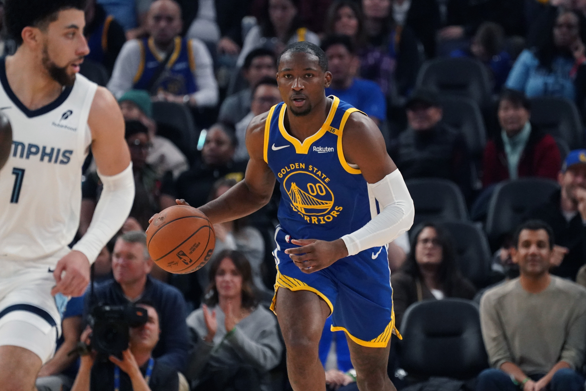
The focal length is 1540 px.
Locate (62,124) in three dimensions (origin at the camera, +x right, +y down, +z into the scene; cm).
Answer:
(-118, -37, 790)

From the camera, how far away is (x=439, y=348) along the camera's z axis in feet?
39.4

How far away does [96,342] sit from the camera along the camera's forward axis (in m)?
10.0

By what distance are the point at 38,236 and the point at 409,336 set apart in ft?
15.9

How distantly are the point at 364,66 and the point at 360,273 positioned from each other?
1035 cm

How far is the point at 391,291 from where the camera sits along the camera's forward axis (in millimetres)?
8056

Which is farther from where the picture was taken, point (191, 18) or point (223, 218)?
point (191, 18)

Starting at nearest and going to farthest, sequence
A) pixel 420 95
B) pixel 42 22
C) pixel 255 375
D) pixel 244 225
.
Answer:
1. pixel 42 22
2. pixel 255 375
3. pixel 244 225
4. pixel 420 95

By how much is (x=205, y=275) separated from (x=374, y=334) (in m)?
5.41

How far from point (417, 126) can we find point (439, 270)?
130 inches

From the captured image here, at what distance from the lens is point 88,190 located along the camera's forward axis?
43.8 ft

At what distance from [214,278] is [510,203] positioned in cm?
366

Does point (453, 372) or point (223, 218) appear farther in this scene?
point (453, 372)

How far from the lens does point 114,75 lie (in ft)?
57.6

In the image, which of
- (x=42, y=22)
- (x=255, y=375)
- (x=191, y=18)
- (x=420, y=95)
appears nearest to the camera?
(x=42, y=22)

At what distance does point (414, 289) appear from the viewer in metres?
12.7

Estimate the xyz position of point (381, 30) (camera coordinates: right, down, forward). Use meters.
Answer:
(1.06, -1.98, 18.52)

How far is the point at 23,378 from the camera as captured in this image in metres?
6.79

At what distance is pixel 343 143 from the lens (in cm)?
748

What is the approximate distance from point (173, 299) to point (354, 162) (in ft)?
13.5

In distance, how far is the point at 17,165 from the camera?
7.68 meters

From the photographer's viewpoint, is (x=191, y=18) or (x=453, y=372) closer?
(x=453, y=372)

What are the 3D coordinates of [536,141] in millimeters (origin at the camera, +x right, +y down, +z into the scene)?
(2503, -559, 15867)
